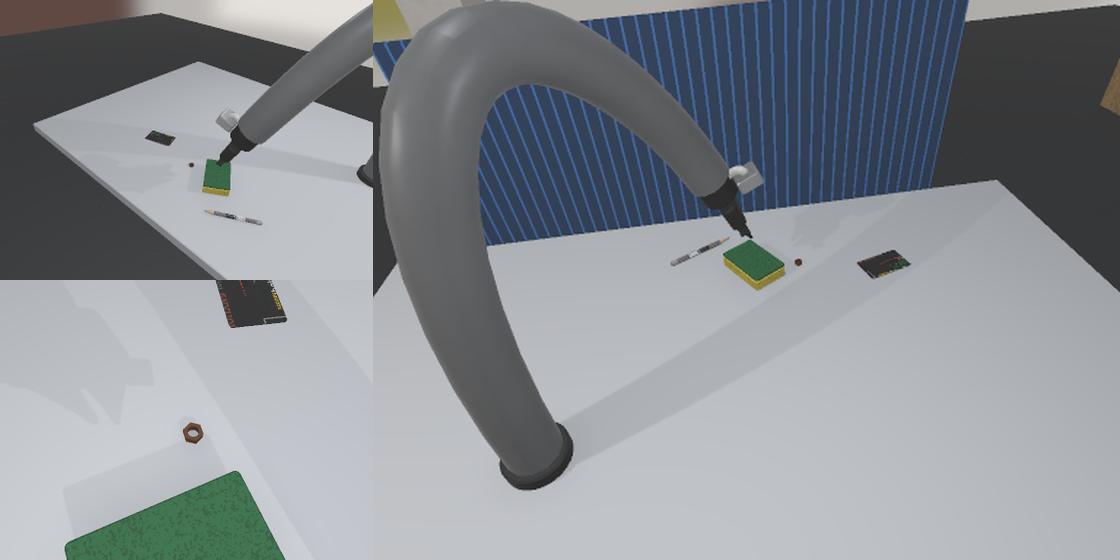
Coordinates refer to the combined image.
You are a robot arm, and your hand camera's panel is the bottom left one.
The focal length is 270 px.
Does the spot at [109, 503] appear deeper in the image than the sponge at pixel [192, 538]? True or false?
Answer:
true
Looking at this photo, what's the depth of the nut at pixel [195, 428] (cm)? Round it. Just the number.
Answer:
20
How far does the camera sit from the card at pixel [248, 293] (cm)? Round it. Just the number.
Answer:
27
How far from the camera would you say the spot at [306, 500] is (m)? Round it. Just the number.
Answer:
0.18
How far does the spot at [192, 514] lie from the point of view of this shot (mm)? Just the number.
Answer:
146
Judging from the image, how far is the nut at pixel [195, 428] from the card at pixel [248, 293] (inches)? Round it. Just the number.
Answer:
6
